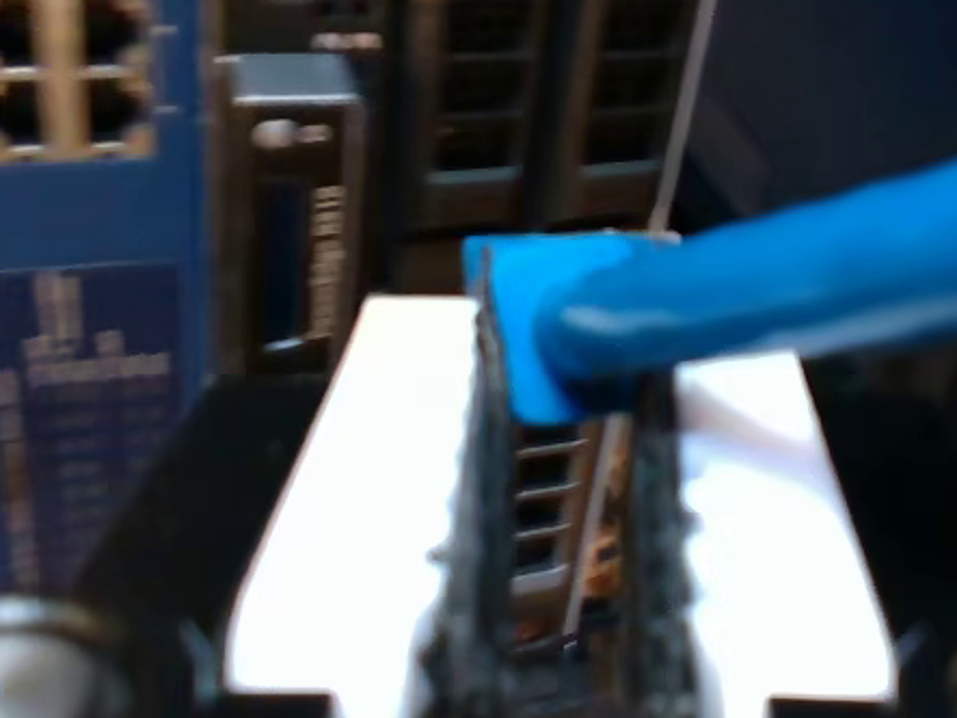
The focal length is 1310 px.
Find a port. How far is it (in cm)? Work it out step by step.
Location: (3, 31)
Edges: (2, 1), (2, 65)
Span in pixels = 65 - 1 = 64 px
Physical span ≈ 1.0 cm
Distance from the camera = focal length · physical span / span in pixels = 1310 · 1.0 / 64 = 20.5 cm
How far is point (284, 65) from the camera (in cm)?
21.2
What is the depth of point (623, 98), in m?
0.24
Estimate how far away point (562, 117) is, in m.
0.23
